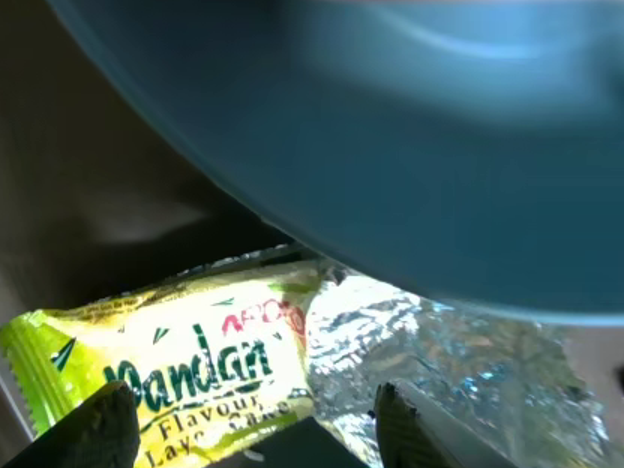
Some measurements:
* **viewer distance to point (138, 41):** 0.065 m
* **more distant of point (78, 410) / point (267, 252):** point (267, 252)
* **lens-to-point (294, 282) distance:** 0.112 m
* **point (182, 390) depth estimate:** 0.103 m
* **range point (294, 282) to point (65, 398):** 0.055 m
